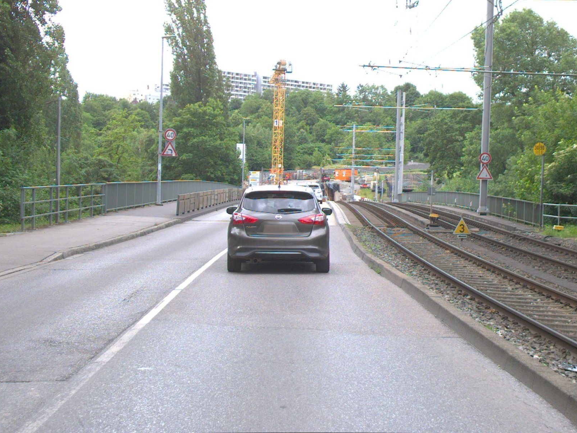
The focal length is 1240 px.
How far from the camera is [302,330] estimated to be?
1307 cm

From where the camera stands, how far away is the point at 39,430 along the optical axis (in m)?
7.91

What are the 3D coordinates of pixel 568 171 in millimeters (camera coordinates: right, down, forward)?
(10889, -1723, 47891)

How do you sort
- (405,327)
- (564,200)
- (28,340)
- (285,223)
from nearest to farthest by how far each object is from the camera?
(28,340), (405,327), (285,223), (564,200)

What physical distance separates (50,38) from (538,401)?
37.9 m

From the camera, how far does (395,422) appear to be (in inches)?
321

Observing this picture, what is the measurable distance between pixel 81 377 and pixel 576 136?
43.7 metres

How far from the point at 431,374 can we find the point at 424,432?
2295 millimetres

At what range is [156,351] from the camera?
1153 cm

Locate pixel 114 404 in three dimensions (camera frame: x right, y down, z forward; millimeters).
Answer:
(-1224, 1316, 8732)

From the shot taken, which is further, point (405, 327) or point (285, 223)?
point (285, 223)

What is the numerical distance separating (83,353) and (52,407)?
8.70 ft

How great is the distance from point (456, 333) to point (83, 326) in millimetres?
4010

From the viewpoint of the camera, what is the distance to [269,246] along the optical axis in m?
20.2

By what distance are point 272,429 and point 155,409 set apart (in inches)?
42.1

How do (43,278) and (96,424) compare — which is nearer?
(96,424)

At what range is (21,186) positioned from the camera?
128ft

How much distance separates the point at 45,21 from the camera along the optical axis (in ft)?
146

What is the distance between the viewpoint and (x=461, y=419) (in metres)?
8.21

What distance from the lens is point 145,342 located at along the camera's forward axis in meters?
12.1

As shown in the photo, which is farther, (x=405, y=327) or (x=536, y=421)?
(x=405, y=327)

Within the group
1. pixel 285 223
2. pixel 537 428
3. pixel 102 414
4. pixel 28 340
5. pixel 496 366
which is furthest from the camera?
pixel 285 223

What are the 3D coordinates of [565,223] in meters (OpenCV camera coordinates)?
(9.83, 0.26, 43.80)
